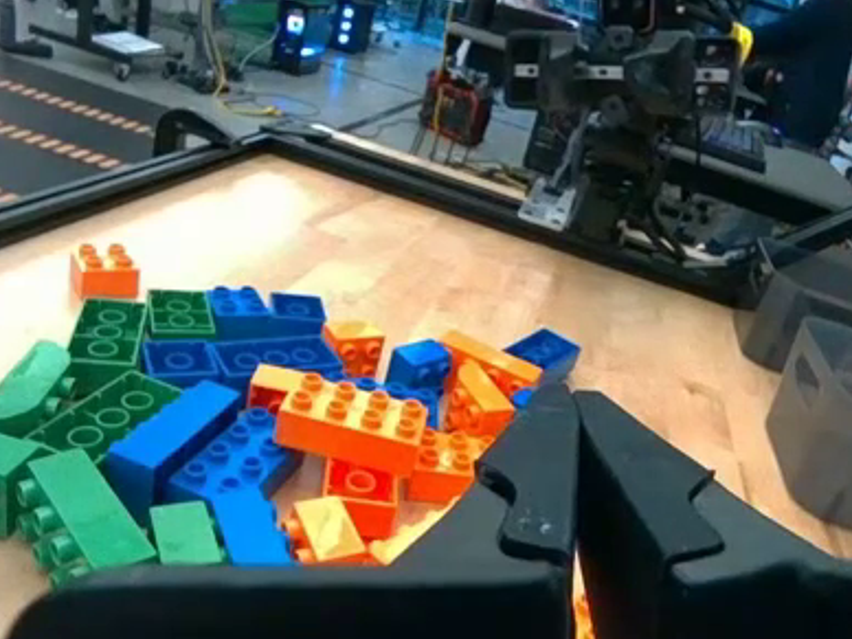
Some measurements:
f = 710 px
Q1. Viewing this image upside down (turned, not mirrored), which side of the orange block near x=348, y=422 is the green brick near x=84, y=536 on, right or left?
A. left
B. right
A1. B. right

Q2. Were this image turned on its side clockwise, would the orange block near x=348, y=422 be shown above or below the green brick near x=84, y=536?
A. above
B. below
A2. B. below

